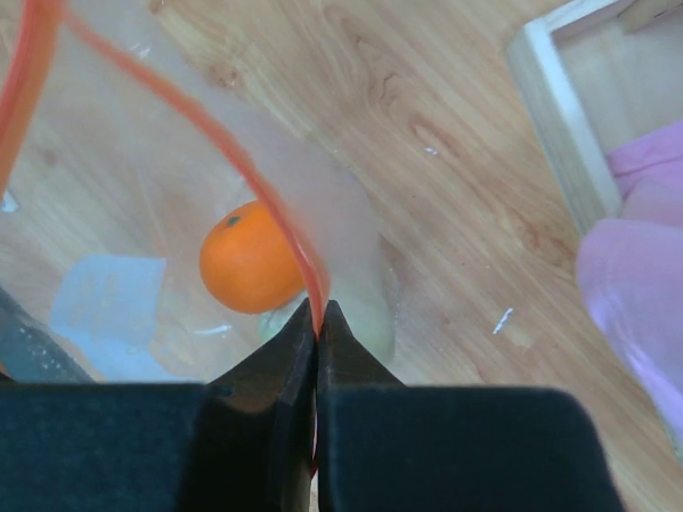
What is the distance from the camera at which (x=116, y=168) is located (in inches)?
14.95

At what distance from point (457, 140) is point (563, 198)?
0.101 metres

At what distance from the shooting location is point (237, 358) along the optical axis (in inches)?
15.21

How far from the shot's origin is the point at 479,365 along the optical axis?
380 mm

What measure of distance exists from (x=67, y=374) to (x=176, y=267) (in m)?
0.138

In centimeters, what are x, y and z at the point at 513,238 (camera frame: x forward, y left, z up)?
(37.3, -14.5, 1.4)

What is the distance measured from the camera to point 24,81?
1.239 ft

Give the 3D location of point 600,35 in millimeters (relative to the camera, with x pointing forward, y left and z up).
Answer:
(355, -210, 179)

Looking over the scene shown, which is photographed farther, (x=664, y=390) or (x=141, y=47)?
(x=141, y=47)

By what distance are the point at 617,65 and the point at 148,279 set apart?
431mm

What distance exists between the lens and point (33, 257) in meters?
0.387

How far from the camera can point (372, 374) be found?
0.276 feet

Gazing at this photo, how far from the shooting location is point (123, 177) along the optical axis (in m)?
0.380

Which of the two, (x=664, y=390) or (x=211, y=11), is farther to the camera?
(x=211, y=11)

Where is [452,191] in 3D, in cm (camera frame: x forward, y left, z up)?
(37.2, -9.3, 5.5)

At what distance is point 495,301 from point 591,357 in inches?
3.75

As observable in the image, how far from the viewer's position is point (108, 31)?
0.376 m

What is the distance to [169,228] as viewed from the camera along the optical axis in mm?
381

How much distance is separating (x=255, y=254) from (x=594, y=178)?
245 mm

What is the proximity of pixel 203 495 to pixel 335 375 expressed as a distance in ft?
0.163
